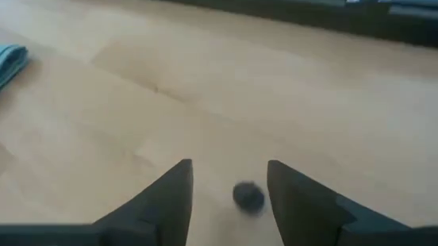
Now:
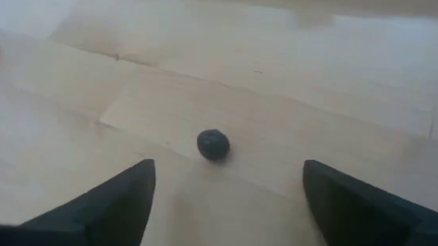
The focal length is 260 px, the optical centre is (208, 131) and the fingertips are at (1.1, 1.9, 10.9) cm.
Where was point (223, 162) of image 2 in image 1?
[255, 213]
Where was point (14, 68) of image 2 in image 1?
[56, 88]
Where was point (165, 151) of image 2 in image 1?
[199, 193]
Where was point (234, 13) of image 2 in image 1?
[268, 58]
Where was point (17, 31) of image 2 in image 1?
[60, 50]
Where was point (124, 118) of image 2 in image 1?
[160, 154]
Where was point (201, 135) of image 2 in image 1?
[237, 186]
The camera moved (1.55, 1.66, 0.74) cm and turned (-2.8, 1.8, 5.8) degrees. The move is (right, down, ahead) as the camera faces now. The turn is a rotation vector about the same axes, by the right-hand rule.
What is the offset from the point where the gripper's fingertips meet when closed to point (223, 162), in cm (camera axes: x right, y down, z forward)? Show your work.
Same point in image 1: (255, 213)
Lens distortion: small
With the camera's turn undone = (255, 213) rotated by (2.8, -1.8, -5.8) degrees = (253, 194)
Parallax in y = 194 - 162 = 32 px
Pixels from centre = 194 - 131 = 63 px
Depth = (focal length × move down - pixels from centre × move ahead) / parallax = (260 × 1.66 - 63 × 0.74) / 32 = (431.6 - 46.62) / 32 = 384.98 / 32 = 12.0 cm
Right of the camera = (x - centre x) × depth / focal length = (223 - 208) × 12.0 / 260 = 0.7 cm
Down from the camera = (y - centre y) × depth / focal length = (162 - 131) × 12.0 / 260 = 1.4 cm
Offset = (right, down, depth) - fingertips = (0.7, 1.4, 12.0) - (1.1, 1.9, 10.9) = (-0.4, -0.5, 1.1) cm
Is that point where the fingertips would close? maybe
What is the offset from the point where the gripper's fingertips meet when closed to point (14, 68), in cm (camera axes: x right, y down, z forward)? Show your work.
Same point in image 1: (56, 88)
Lens distortion: small
With the camera's turn undone = (56, 88) rotated by (2.8, -1.8, -5.8) degrees = (39, 90)
Parallax in x = 39 - 14 = 25 px
Pixels from centre = 39 - 208 = -169 px
Depth = (focal length × move right - pixels from centre × move ahead) / parallax = (260 × 1.55 - (-169) × 0.74) / 25 = (403 - (-125.06)) / 25 = 528.06 / 25 = 21.1 cm
Right of the camera ≈ -16.0 cm
Down from the camera ≈ -5.2 cm
Offset = (right, down, depth) - fingertips = (-16.0, -5.2, 21.1) - (1.1, 1.9, 10.9) = (-17.1, -7.1, 10.2) cm
Is that point where the fingertips would close? no
